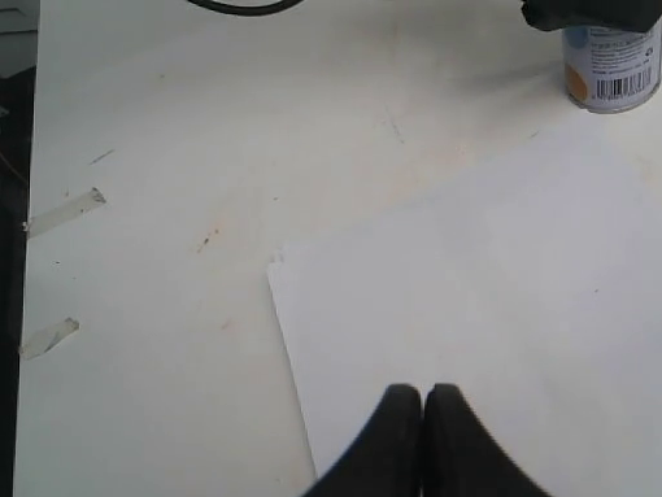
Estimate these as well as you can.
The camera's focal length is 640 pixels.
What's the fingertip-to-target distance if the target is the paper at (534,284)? 24.6 cm
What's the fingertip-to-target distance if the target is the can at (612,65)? 32.2 cm
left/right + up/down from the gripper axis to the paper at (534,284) right 6.8 cm, down 5.1 cm
